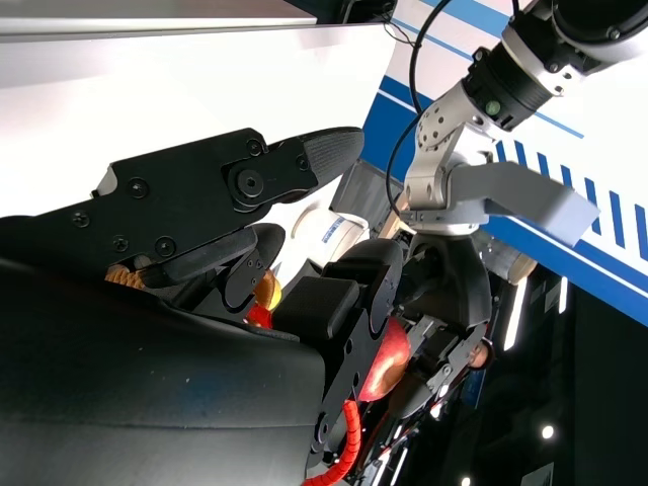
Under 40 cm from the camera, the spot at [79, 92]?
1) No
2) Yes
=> 2
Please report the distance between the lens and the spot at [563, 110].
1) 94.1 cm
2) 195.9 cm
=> 1
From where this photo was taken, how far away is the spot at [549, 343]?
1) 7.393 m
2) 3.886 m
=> 2
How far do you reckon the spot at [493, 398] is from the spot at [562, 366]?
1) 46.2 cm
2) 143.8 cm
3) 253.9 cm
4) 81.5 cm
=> 4
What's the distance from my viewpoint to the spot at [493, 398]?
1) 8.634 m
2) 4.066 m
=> 2
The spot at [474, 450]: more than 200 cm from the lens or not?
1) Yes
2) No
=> 1
